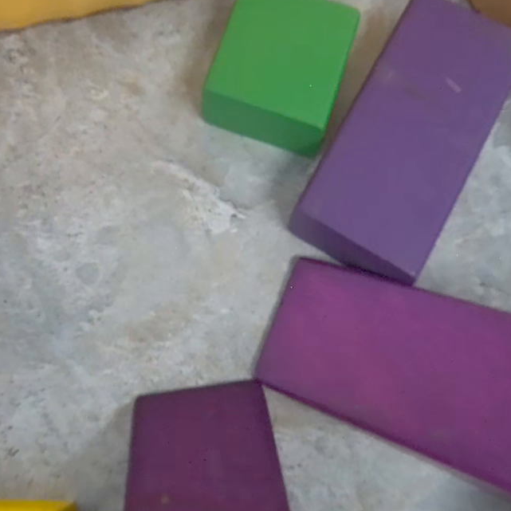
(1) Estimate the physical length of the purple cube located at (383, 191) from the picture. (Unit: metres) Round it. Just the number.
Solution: 0.06
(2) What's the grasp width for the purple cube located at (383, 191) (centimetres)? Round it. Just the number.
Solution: 3
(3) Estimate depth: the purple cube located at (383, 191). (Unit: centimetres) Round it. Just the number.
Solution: 11
